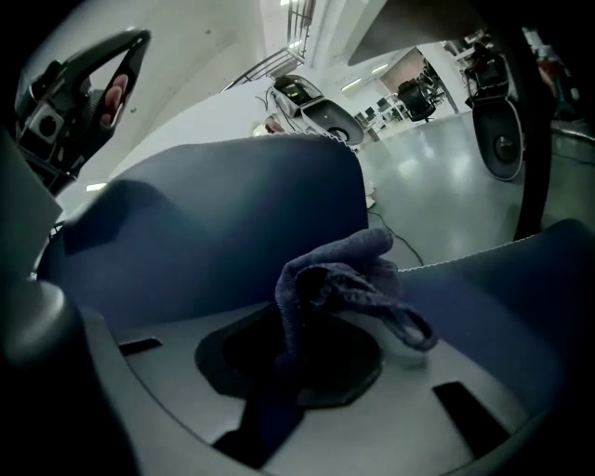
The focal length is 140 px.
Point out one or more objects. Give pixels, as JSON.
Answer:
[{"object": "crumpled blue-grey fluffy cloth", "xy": [339, 273]}]

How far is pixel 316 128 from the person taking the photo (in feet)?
2.685

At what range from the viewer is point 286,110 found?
82.4 cm

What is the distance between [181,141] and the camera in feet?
4.777

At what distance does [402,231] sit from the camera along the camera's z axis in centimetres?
81.1

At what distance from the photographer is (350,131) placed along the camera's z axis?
86.7 centimetres

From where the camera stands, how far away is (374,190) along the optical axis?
1502 mm

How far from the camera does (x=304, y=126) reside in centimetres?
88.7
